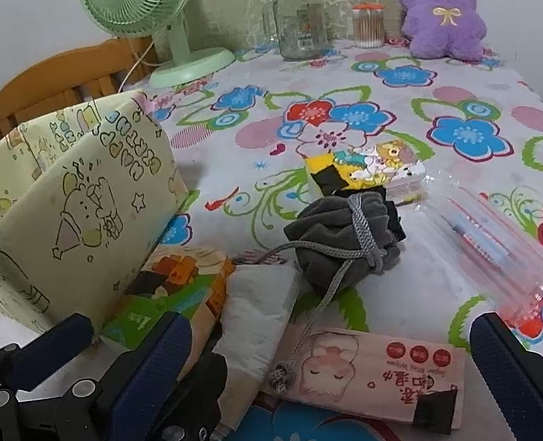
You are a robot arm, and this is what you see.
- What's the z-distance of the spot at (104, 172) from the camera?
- 18.9 centimetres
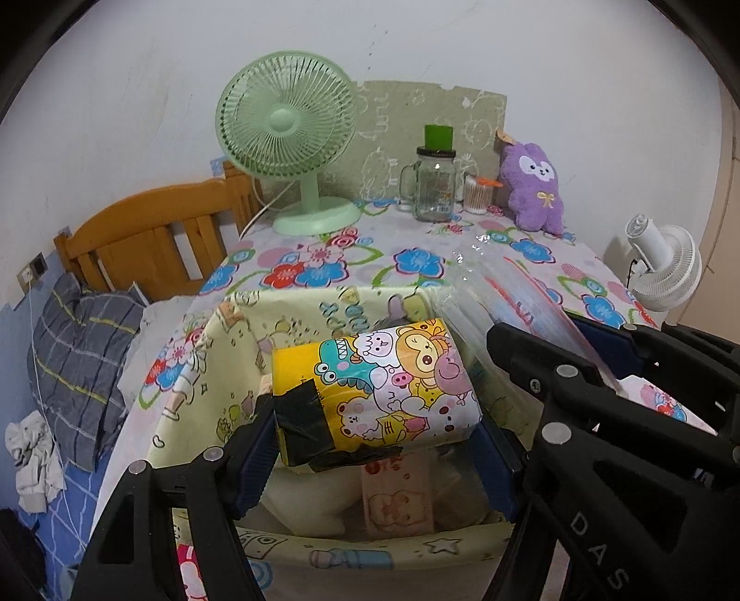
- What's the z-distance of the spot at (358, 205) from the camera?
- 58.7 centimetres
